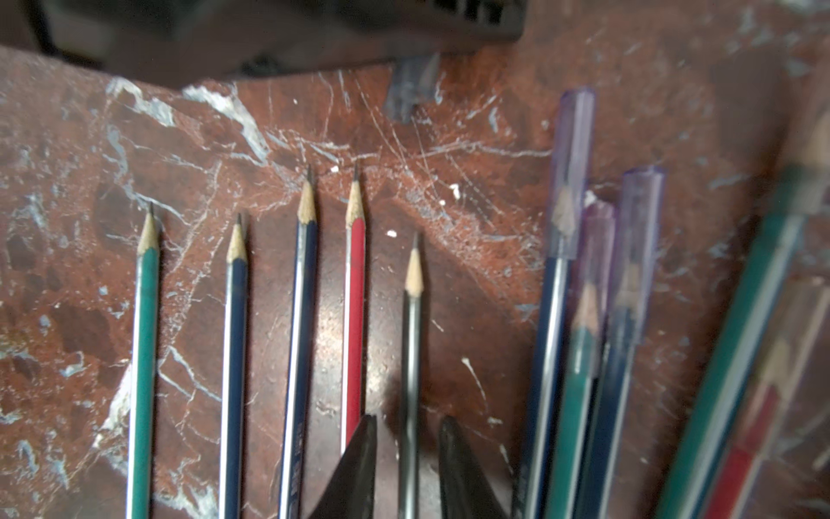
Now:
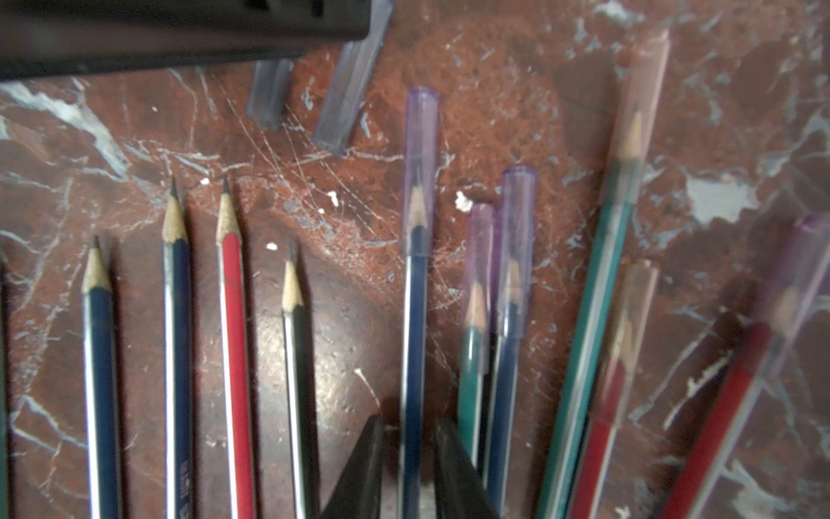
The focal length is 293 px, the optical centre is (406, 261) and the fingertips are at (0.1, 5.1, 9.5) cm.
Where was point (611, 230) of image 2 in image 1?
[783, 242]
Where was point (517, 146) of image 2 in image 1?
[659, 145]
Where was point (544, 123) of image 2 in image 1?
[693, 122]
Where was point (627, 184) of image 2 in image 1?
[810, 193]
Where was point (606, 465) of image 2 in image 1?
[744, 498]
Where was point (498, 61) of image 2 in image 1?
[645, 56]
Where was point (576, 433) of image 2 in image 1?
[712, 458]
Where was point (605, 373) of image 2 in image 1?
[751, 398]
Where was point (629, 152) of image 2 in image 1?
[814, 157]
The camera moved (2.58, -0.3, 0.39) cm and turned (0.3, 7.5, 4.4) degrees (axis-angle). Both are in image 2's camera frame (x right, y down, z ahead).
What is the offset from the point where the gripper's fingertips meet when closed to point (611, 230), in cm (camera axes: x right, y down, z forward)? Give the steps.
Same point in image 1: (783, 242)
Lens distortion: small
Without the rotation = (783, 242) rotated by (-0.3, -7.5, -4.4) degrees = (693, 222)
Shift in x = 693 - 611 = 82 px
Pixels from centre = 693 - 406 = 287 px
Depth = (focal length * move right - pixels from centre * move ahead) / shift = (293 * 2.58 - 287 * 0.39) / 82 = (755.94 - 111.93) / 82 = 644.01 / 82 = 7.9 cm
Right of the camera = (x - centre x) * depth / focal length = (611 - 406) * 7.9 / 293 = 5.5 cm
Down from the camera = (y - centre y) * depth / focal length = (230 - 261) * 7.9 / 293 = -0.8 cm
Offset = (right, down, depth) - fingertips = (5.5, -0.8, 7.9) - (0.1, 5.1, 9.5) = (5.4, -5.9, -1.6) cm
Is that point where the fingertips would close? no
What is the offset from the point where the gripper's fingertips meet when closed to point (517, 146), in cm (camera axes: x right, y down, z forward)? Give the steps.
Same point in image 1: (659, 145)
Lens distortion: small
Without the rotation = (659, 145) rotated by (-0.3, -7.5, -4.4) degrees = (590, 142)
Shift in x = 590 - 517 = 73 px
Pixels from centre = 590 - 406 = 184 px
Depth = (focal length * move right - pixels from centre * move ahead) / shift = (293 * 2.58 - 184 * 0.39) / 73 = (755.94 - 71.76) / 73 = 684.18 / 73 = 9.4 cm
Right of the camera ~ 3.6 cm
Down from the camera ~ -3.4 cm
Offset = (right, down, depth) - fingertips = (3.6, -3.4, 9.4) - (0.1, 5.1, 9.5) = (3.5, -8.5, -0.1) cm
Is that point where the fingertips would close? no
